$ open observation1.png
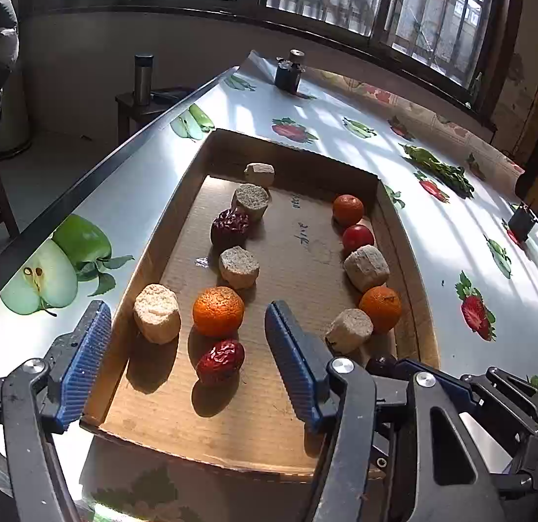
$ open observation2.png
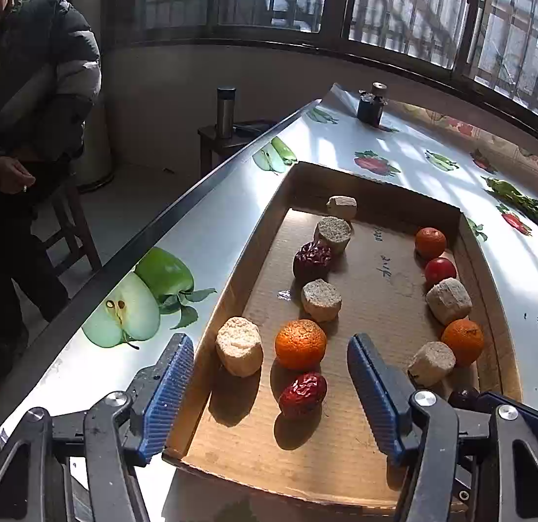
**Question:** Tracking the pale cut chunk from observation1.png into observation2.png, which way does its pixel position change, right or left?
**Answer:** Right

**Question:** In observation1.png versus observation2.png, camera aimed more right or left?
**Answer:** Right

